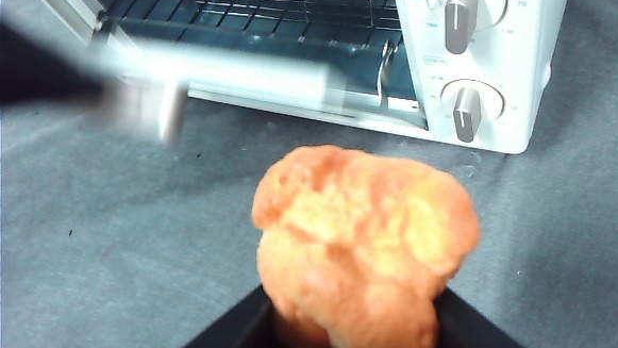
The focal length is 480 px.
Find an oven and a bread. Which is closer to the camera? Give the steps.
Oven: at (511, 27), depth ≈ 22.4 cm
Bread: at (362, 231), depth ≈ 9.3 cm
Comparison: 9.3 < 22.4
Answer: bread
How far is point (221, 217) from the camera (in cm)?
38.3
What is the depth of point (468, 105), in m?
0.27
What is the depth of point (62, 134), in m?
0.48
